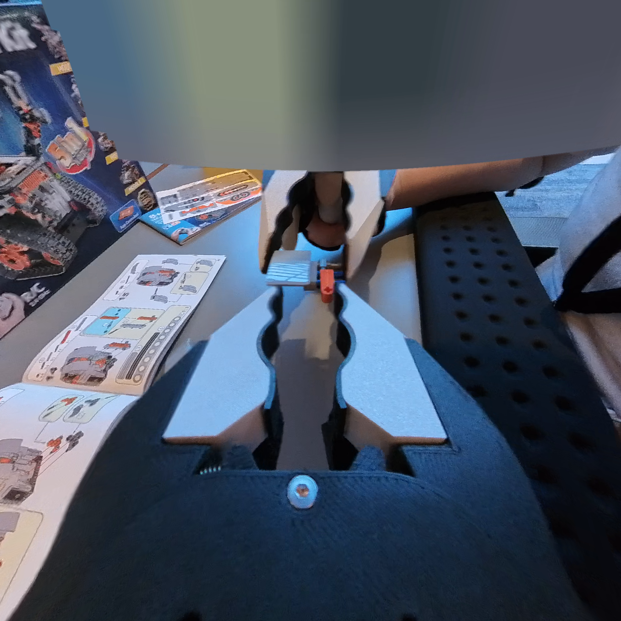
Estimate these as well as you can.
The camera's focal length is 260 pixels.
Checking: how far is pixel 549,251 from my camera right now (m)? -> 0.424
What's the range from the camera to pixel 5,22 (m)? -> 0.243
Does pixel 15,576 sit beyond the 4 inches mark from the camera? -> yes
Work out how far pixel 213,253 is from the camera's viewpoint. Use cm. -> 33.7
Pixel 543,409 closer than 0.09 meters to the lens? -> no
